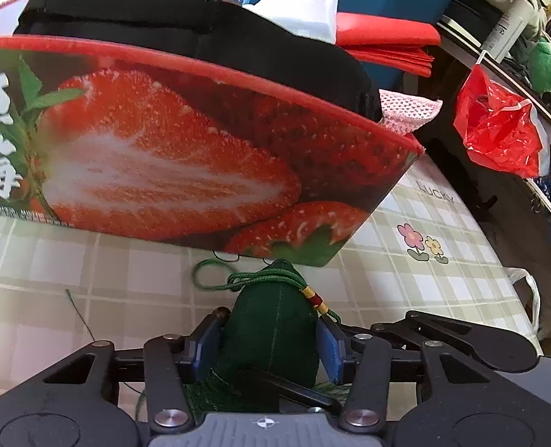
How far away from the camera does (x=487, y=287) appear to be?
361 mm

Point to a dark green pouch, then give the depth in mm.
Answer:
[273,322], 144 mm

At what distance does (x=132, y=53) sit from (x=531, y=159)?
47.2cm

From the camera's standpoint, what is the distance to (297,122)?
0.507ft

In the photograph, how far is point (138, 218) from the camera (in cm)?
19.0

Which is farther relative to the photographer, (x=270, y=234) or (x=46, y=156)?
(x=270, y=234)

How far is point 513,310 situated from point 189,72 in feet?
1.564

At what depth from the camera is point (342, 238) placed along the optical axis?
0.761 ft

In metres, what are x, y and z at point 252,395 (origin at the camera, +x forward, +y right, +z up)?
(0.126, -0.010, -0.074)

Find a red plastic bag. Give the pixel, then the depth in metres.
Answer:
(494,127), 0.353 metres

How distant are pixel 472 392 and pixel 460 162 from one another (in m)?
0.771

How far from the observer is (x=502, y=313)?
13.30 inches

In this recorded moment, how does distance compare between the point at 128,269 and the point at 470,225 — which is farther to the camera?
the point at 470,225

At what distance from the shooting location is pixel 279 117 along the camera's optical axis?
0.497 ft

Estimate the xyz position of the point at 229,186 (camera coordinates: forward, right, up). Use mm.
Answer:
(181, -26, 21)

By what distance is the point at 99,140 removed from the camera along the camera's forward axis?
0.143 metres

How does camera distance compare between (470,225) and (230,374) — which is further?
(470,225)

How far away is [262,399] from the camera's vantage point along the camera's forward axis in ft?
0.406

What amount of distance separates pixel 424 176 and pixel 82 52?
51.3 centimetres

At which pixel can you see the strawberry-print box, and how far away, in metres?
(169, 161), 0.161 metres
